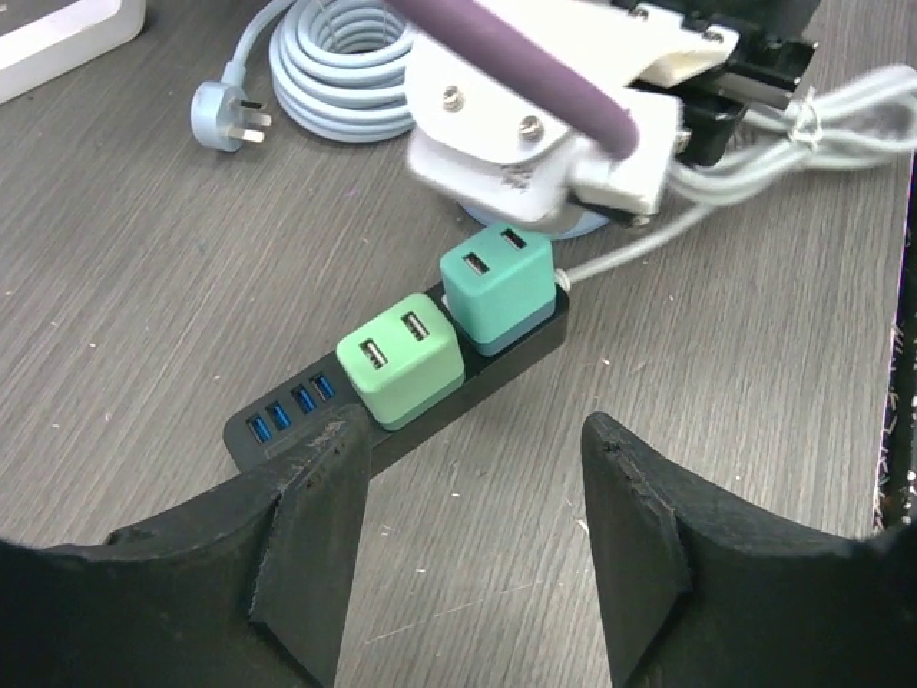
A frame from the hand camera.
Input: After a horizontal flip of the picture, which one should I tell a viewer is the rightmost, the teal plug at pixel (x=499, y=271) or the black power strip?
Output: the black power strip
Input: If a printer prints this photo starting from its bottom edge, which of the black power strip or the teal plug gets printed first?
Output: the black power strip
Input: In a mirrored, selfie-style preview of this shot, which way from the black power strip is the teal plug: left or right?
Output: left
Input: If the robot collected items in top-down order as shown in the photo, which of the black power strip or the teal plug would be collected later?
Output: the black power strip
